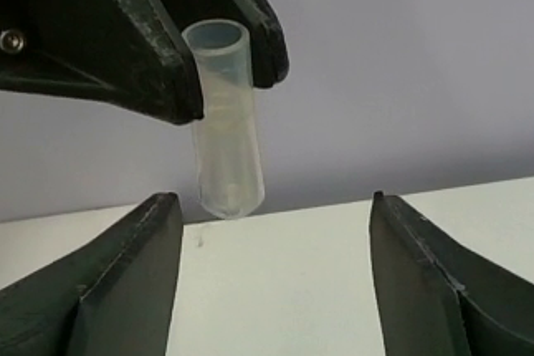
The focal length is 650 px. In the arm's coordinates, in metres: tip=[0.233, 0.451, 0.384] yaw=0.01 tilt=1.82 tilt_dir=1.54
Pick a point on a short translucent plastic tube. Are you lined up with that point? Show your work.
Short translucent plastic tube: at (220, 45)
Going straight down, the gripper lands at: (272, 207)
Offset right in the image ~ -0.001 m
Offset up in the image ~ -0.006 m (measured parallel to the ground, though from here the point appears above the landing spot)
Image right, in the arm's axes = (cos(yaw), sin(yaw)) = (cos(0.01), sin(0.01)) = (1.000, 0.010)
Image up, in the arm's axes = (-sin(yaw), cos(yaw)) = (-0.010, 1.000)
Move = offset right * image right + offset up * image up = -0.001 * (1.000, 0.010) + (-0.006) * (-0.010, 1.000) = (-0.001, -0.006) m
New position = tip + move = (0.233, 0.451) + (-0.001, -0.006) = (0.232, 0.445) m
Distance to move = sqrt((-0.001)**2 + (-0.006)**2) = 0.006 m
Lined up (within 0.02 m)? 0.006 < 0.02, so yes
